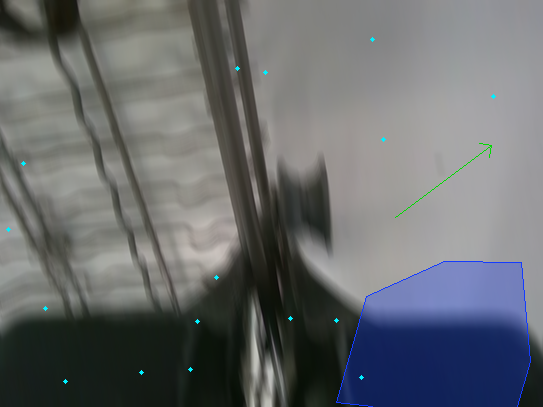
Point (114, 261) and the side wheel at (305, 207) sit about 17 centimetres from each other.
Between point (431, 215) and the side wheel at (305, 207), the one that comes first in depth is the side wheel at (305, 207).
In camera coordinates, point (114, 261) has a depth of 23 centimetres.
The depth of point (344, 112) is 18 centimetres.
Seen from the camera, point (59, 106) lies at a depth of 18 centimetres.
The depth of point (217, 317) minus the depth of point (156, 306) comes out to -18 centimetres.
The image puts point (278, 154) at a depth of 19 centimetres.
